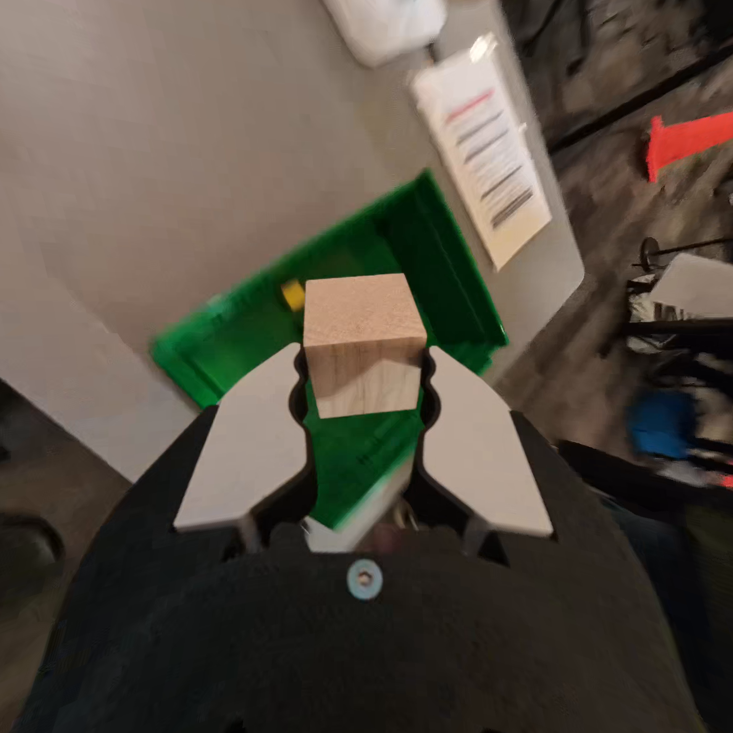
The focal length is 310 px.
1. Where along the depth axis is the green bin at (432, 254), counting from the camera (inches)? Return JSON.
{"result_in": 13.9}
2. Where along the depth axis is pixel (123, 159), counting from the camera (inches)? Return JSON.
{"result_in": 10.3}
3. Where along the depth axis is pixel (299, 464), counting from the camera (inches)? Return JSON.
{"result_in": 2.9}
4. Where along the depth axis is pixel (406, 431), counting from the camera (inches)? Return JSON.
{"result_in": 13.0}
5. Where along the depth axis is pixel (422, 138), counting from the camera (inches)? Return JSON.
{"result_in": 16.2}
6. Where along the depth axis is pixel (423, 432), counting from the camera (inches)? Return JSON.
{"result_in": 3.4}
